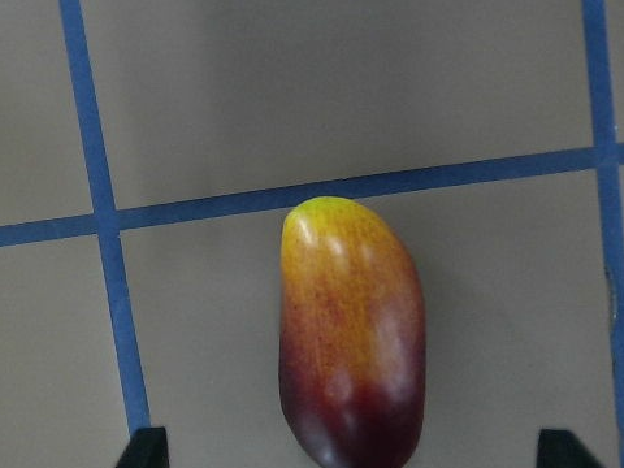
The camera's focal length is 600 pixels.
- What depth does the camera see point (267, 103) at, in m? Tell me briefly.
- I'd say 0.273 m.
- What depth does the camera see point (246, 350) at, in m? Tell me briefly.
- I'd say 0.281 m.
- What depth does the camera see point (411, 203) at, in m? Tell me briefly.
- I'd say 0.277 m.
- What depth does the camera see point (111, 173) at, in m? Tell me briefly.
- I'd say 0.274 m.
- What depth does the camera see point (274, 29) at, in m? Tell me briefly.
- I'd say 0.271 m.
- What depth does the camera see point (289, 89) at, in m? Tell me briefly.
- I'd say 0.273 m.
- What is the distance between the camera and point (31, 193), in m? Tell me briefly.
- Around 0.274 m.
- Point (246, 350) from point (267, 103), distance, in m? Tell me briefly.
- About 0.114 m apart.
